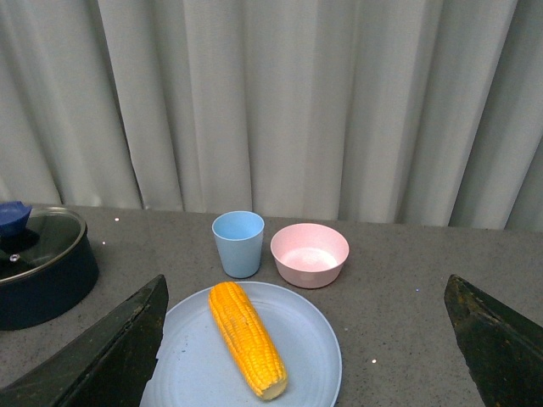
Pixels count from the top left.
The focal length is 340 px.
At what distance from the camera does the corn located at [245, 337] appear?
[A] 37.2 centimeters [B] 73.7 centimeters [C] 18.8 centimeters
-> A
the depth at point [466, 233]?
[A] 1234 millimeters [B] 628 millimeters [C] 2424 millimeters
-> B
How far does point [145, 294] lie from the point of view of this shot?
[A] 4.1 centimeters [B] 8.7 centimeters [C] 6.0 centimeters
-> B
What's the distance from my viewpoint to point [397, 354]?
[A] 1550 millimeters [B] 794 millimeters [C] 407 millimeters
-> C
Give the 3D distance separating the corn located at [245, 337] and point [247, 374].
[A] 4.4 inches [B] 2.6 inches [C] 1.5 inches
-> C
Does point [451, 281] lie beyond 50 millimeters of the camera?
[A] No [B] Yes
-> B
